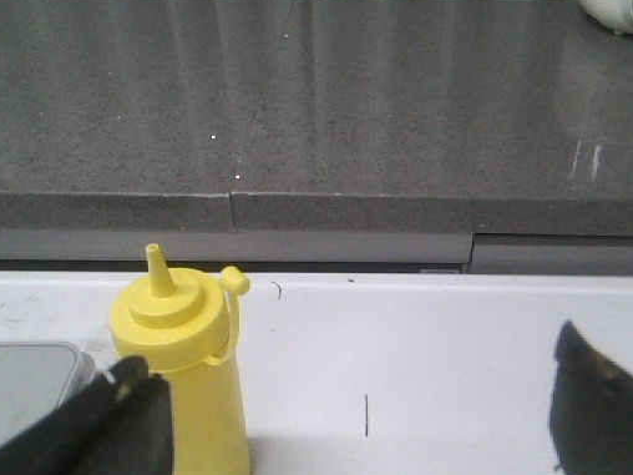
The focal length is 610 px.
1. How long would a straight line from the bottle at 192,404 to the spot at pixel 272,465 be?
Approximately 12.8 cm.
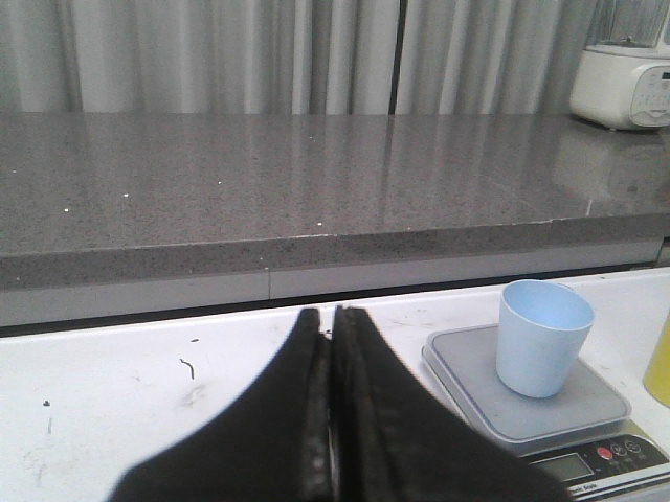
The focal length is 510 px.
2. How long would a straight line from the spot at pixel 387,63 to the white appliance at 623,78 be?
Approximately 52.2 cm.
